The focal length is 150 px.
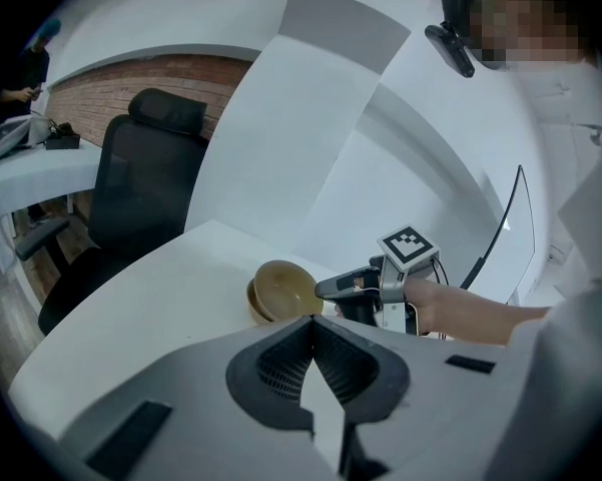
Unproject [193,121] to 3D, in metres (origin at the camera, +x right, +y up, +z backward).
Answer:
(-0.426, 0.469, -0.437)

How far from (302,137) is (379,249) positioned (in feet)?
2.02

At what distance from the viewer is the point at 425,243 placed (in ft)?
0.53

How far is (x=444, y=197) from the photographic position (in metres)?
0.62

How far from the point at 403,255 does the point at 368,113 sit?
689 millimetres

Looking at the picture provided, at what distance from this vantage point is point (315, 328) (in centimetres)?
9.6

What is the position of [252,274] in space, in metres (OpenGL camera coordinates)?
(-0.112, -0.078, -0.339)

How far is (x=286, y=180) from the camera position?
45.5 cm

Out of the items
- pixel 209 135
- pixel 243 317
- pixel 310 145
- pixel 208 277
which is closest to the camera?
pixel 243 317

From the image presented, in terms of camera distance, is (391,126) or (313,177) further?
(391,126)

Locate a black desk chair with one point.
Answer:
(136, 190)

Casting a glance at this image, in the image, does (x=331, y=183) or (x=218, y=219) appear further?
(x=331, y=183)

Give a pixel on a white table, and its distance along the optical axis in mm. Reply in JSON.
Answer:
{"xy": [167, 280], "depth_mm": 204}

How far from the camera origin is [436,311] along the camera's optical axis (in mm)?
137

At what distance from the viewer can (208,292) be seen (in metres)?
0.23

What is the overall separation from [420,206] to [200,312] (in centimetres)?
92.7

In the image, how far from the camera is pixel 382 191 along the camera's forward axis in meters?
0.62

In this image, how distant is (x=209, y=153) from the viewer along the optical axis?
1.390ft

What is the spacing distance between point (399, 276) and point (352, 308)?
0.322 ft
